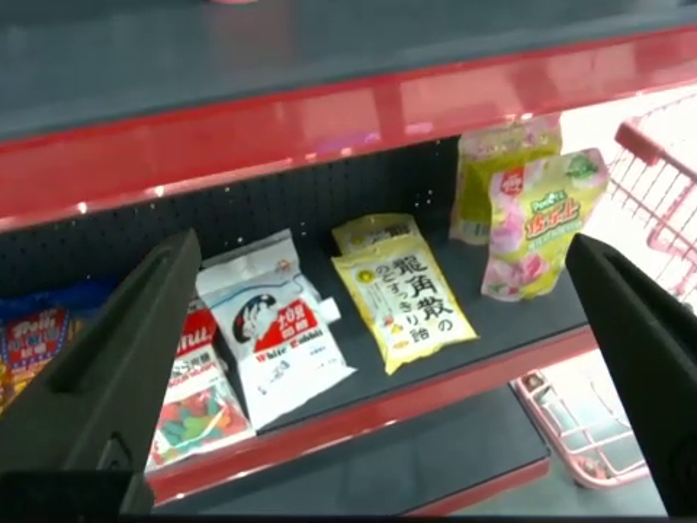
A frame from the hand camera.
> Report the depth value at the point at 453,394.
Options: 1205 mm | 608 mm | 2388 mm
608 mm
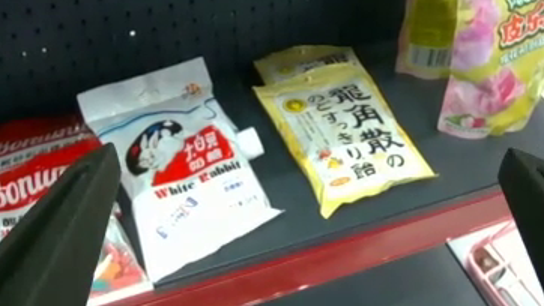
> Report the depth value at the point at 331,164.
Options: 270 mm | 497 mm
497 mm
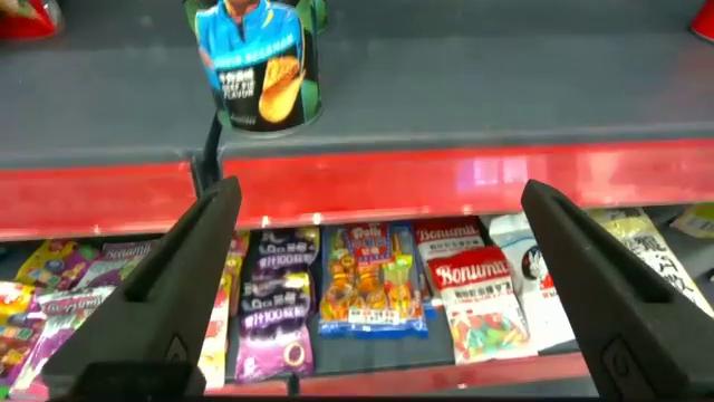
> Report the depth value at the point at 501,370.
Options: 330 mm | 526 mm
526 mm
